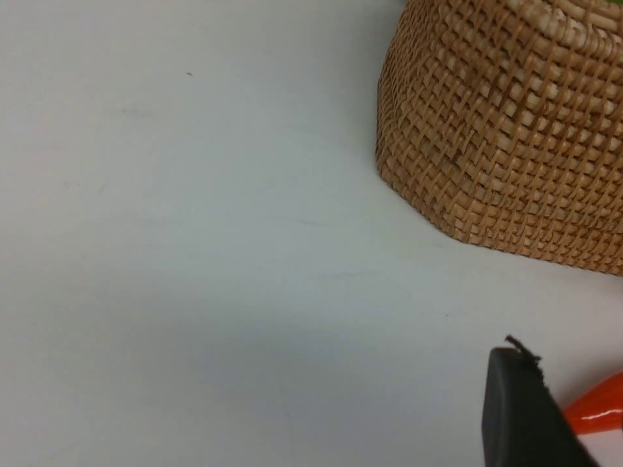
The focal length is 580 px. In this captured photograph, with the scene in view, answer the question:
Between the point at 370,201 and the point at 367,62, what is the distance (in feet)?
0.487

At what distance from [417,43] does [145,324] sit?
0.192 metres

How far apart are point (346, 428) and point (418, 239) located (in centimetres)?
11.8

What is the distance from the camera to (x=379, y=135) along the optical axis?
13.60 inches

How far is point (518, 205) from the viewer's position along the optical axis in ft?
0.935

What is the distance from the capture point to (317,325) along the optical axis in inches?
9.76

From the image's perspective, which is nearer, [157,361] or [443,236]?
[157,361]

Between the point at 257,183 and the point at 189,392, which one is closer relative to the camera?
the point at 189,392

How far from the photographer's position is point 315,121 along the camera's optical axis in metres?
0.351

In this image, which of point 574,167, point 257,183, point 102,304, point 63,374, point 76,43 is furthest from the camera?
point 76,43

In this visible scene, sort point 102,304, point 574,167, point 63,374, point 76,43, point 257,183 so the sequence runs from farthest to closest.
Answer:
1. point 76,43
2. point 257,183
3. point 574,167
4. point 102,304
5. point 63,374

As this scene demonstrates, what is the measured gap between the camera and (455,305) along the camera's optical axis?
275 millimetres

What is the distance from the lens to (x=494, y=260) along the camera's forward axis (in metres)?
0.304

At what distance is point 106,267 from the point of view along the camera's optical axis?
0.243m

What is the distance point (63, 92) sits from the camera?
31.2 centimetres

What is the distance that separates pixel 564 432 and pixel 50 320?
7.52 inches

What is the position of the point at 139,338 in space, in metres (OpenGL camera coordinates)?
(-0.064, -0.039, -0.224)

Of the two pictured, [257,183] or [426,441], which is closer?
[426,441]

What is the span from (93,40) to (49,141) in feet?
0.312

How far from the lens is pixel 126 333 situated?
0.737 ft

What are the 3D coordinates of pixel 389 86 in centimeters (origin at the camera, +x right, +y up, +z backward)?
(4.6, 8.8, -35.0)

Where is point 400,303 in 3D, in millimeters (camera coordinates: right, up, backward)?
(41, -32, -267)

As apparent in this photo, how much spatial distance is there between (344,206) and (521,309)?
0.103 meters
